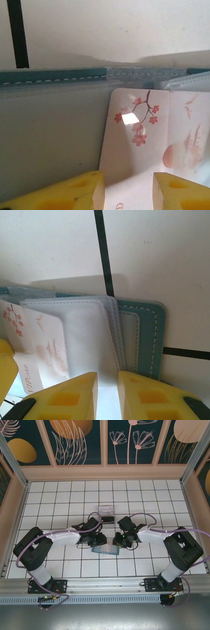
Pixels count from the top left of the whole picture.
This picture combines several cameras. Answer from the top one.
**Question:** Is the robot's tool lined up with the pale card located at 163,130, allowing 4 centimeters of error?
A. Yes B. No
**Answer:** A

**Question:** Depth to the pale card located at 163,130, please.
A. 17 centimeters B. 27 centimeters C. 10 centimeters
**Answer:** C

